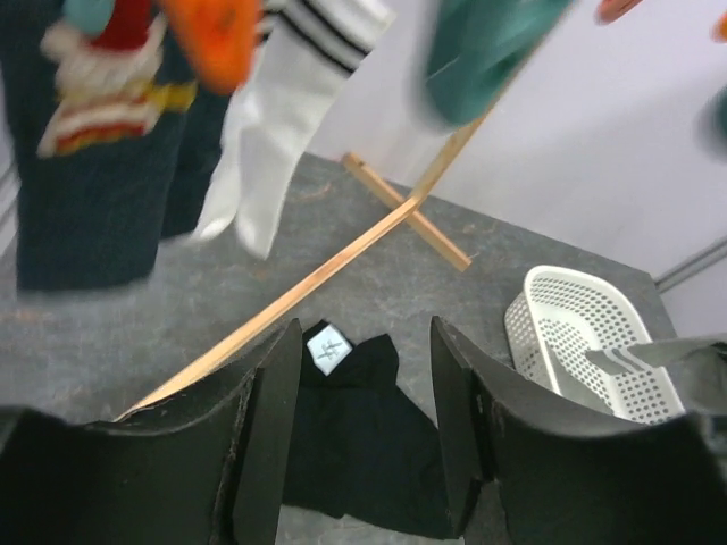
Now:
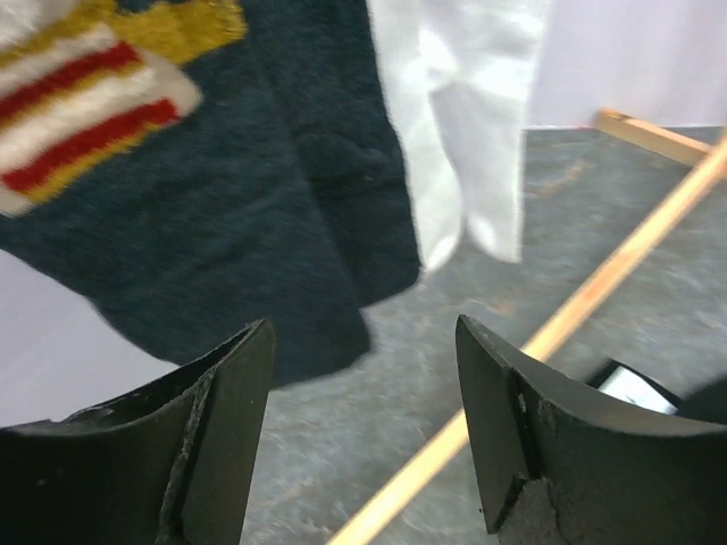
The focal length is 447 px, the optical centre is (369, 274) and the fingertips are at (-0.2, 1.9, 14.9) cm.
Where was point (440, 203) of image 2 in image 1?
[224, 194]
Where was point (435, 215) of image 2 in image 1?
[219, 201]
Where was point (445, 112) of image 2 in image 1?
[246, 142]
